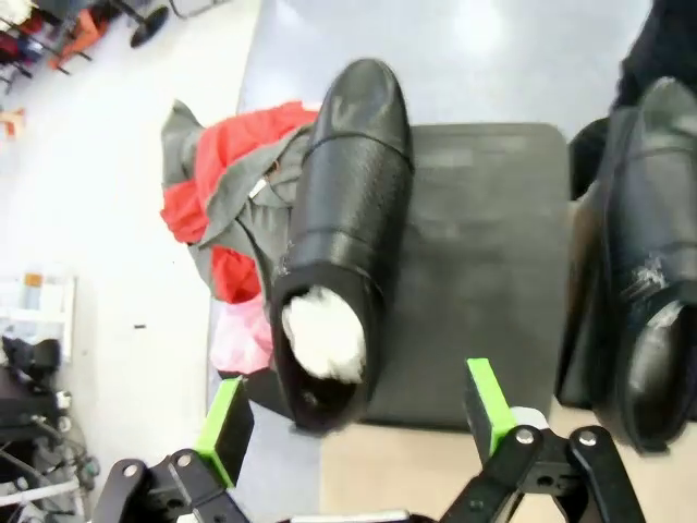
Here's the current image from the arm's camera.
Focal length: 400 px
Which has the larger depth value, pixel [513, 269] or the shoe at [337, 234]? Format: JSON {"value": "pixel [513, 269]"}
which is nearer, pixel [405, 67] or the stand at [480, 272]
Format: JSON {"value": "stand at [480, 272]"}
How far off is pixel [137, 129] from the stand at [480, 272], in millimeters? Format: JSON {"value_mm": 2214}
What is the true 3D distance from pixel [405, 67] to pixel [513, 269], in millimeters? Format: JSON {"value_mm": 1332}
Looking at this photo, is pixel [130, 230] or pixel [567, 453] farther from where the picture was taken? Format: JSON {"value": "pixel [130, 230]"}
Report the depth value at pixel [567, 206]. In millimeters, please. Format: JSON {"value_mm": 260}
